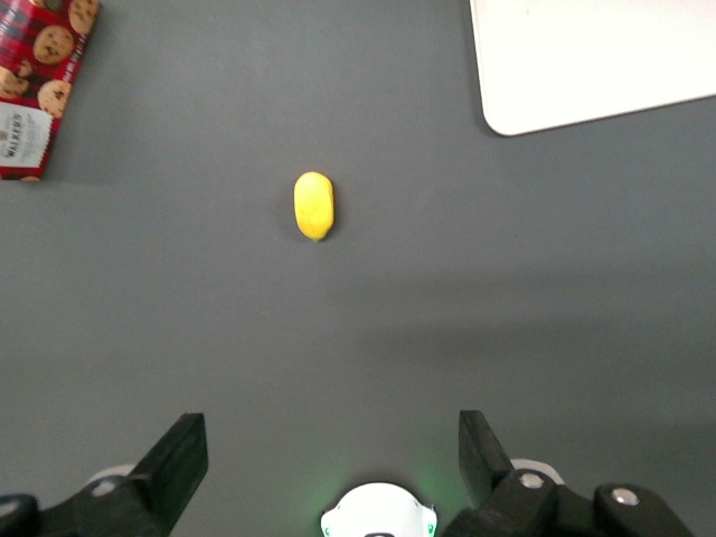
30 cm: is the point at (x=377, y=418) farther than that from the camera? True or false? true
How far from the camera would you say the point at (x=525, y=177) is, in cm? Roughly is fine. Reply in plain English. It's roughly 55 cm from the lens.
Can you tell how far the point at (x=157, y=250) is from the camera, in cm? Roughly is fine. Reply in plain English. I'd say 59 cm.
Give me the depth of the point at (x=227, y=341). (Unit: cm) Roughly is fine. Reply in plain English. 62 cm, roughly.
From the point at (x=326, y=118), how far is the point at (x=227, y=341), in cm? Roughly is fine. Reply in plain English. Somewhere around 33 cm.
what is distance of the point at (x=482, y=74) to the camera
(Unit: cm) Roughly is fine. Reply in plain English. That's 52 cm.
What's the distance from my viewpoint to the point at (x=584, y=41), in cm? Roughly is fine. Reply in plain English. The depth is 51 cm.
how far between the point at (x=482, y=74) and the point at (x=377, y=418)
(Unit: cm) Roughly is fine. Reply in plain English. Around 49 cm, point to point.
